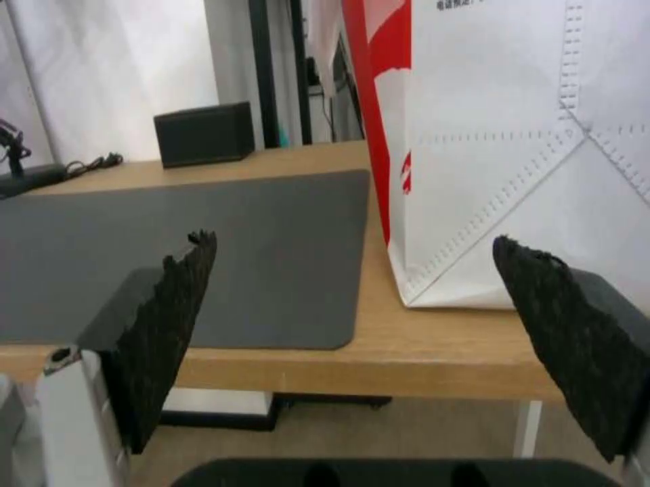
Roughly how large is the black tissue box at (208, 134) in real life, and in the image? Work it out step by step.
Physical span ≈ 22.7 cm
Opposite edges: (158, 141), (252, 129)
Span in pixels = √((252 - 158)² + (141 - 129)²) = 95 px
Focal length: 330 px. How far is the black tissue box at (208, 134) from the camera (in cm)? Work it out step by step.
Depth = focal length · physical span / span in pixels = 330 · 22.7 / 95 = 78.9 cm
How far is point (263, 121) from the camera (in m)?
1.021
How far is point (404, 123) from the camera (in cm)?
22.9
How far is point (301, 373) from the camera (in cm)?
23.7
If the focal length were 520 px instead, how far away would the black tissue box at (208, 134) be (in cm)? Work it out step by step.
Depth = focal length · physical span / span in pixels = 520 · 22.7 / 95 = 124.3 cm
